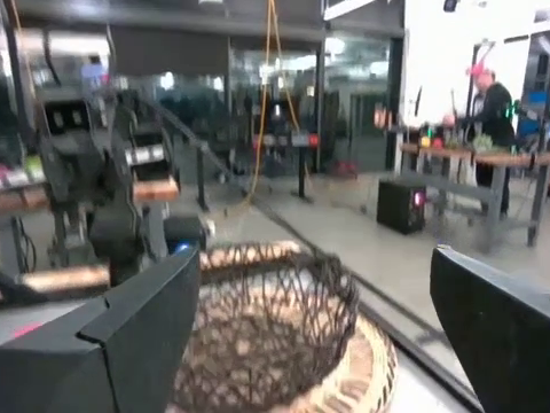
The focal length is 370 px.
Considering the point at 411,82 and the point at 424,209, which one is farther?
the point at 411,82

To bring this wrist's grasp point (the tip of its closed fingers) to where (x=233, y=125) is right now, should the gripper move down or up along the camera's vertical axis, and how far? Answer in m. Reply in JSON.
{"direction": "up", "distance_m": 0.857}

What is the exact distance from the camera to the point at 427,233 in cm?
293.1

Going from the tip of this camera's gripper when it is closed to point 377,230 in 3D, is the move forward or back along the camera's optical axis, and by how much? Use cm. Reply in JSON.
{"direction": "forward", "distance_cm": 283.0}

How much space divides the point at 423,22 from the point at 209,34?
2.350m

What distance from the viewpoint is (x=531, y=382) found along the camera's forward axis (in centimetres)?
6.7

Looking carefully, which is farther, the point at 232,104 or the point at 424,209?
the point at 232,104

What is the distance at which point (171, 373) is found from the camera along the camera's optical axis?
0.087 meters

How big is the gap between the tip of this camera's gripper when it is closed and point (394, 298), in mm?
2063

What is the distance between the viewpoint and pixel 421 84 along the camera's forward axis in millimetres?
3898

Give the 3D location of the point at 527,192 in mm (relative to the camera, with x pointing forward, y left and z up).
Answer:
(3185, -2217, 126)

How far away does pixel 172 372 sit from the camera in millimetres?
88

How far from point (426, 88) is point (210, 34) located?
2.266 meters

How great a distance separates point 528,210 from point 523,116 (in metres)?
0.827

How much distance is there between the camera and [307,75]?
414.1 cm

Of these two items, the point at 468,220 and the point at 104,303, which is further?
the point at 468,220

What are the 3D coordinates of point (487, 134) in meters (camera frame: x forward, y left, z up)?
(2.870, -1.673, 0.564)

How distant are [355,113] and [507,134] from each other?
1931 millimetres

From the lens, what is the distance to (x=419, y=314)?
6.105 feet

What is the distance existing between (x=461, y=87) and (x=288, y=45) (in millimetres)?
1832

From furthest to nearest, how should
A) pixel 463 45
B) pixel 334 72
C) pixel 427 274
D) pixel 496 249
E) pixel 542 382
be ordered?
pixel 334 72
pixel 463 45
pixel 496 249
pixel 427 274
pixel 542 382

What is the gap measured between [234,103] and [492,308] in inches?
157.83

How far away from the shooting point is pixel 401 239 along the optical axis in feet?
9.124

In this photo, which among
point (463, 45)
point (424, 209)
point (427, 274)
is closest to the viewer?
point (427, 274)

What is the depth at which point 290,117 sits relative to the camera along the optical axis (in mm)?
4138

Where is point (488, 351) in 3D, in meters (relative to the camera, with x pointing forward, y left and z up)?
(0.079, -0.046, -0.031)

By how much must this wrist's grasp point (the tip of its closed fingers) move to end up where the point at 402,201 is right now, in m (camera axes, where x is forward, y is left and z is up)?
(3.028, -1.069, 0.063)
